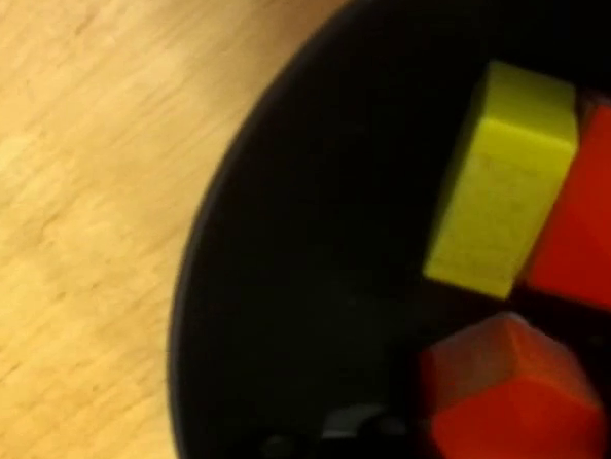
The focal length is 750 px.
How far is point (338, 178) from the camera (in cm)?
14.5
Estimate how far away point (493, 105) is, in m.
0.132
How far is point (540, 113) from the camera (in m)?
0.135
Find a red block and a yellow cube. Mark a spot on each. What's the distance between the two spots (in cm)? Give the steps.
Red block: pixel (516, 411), depth: about 13.8 cm
Yellow cube: pixel (516, 148), depth: about 13.2 cm
Offset across the image: about 4.7 cm
Depth offset = 13.8 - 13.2 = 0.6 cm
Distance = sqrt(offset across the image^2 + depth offset^2) = sqrt(4.7^2 + 0.6^2) = 4.7 cm
